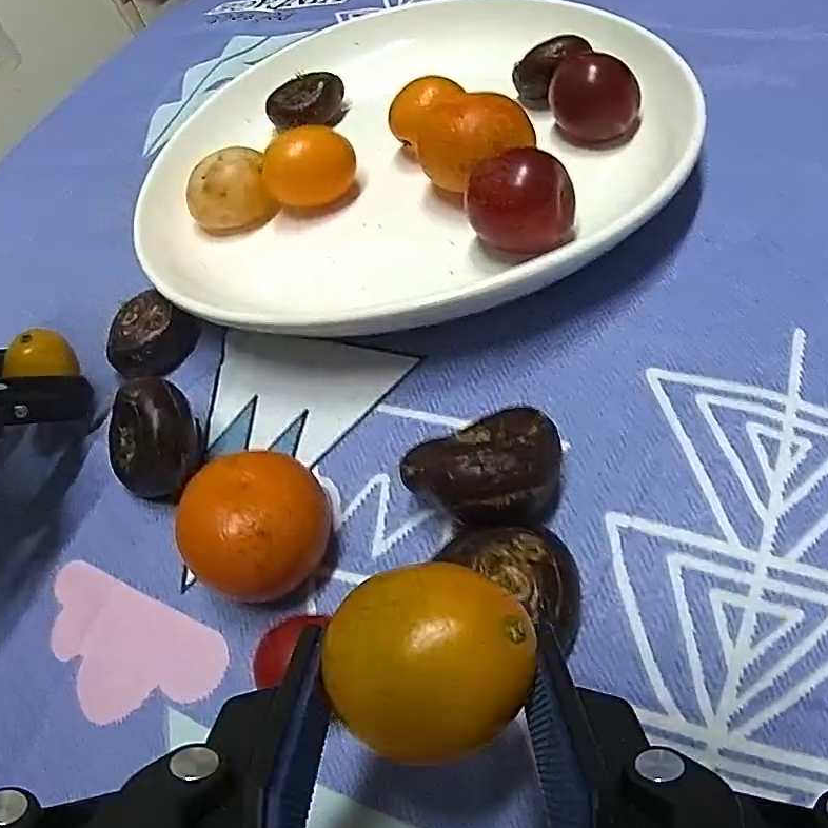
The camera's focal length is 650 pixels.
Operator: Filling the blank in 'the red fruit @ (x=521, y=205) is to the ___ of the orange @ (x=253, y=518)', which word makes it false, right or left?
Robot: left
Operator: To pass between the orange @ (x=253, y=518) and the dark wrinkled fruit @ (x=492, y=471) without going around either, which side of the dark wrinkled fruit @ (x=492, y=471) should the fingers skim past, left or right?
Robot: left
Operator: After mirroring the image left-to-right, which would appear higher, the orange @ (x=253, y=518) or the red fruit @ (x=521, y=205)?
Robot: the red fruit
